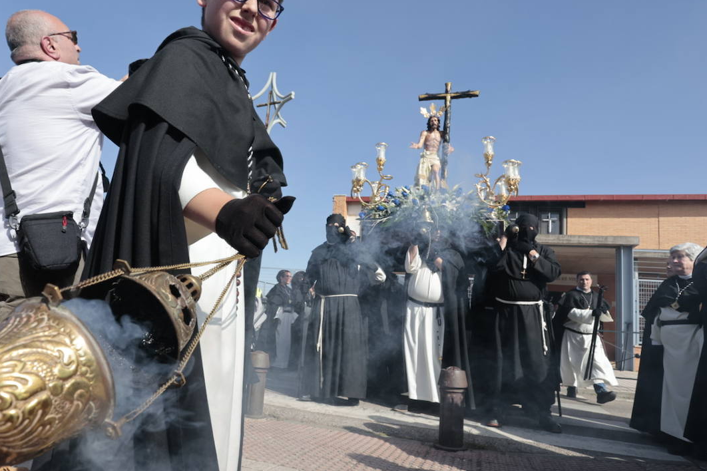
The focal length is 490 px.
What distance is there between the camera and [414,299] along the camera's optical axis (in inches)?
260

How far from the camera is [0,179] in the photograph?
6.37 ft

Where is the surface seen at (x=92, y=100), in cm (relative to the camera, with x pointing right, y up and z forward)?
(-106, 55, 196)

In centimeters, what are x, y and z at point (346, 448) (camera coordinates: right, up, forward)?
(-7, -191, 435)

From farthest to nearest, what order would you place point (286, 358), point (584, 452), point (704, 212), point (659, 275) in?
point (704, 212) > point (659, 275) > point (286, 358) > point (584, 452)

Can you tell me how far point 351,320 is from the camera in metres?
6.89

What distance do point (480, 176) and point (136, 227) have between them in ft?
26.0

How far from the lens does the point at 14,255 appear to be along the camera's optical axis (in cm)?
205

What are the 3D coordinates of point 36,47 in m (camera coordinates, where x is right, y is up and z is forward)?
(-1.42, 0.84, 2.15)

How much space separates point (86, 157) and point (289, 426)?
393cm

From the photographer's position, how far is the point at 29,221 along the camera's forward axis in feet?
6.03

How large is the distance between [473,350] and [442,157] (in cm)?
535

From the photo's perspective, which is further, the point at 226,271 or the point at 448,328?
the point at 448,328

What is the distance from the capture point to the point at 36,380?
2.48 feet

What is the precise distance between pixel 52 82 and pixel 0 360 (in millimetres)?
1579

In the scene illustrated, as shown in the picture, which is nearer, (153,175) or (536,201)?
(153,175)

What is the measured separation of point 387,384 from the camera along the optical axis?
23.4 feet

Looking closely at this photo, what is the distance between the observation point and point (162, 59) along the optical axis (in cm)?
135

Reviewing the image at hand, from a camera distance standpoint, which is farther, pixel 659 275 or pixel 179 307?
pixel 659 275

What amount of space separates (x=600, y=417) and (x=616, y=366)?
7847mm

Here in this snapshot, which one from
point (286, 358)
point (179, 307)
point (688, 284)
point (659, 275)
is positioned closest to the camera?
point (179, 307)

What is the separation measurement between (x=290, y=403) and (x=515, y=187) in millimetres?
5120

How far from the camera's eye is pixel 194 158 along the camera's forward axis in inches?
53.1
